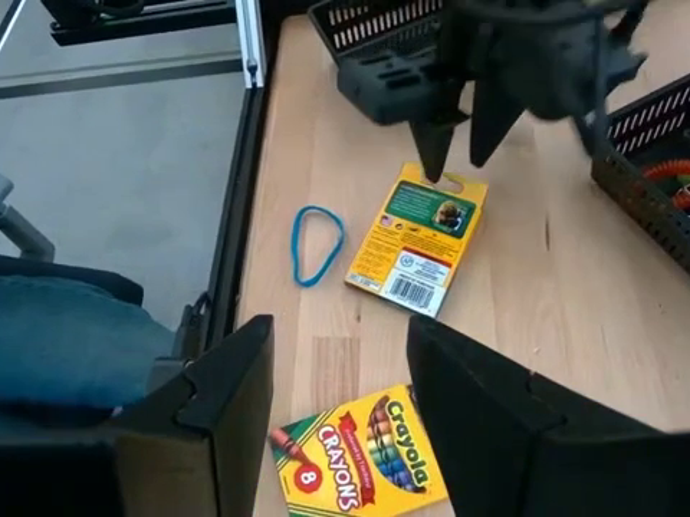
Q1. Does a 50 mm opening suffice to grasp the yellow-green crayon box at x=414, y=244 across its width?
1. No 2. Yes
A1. 1

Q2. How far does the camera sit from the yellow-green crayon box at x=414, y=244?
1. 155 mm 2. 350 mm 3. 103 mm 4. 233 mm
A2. 2

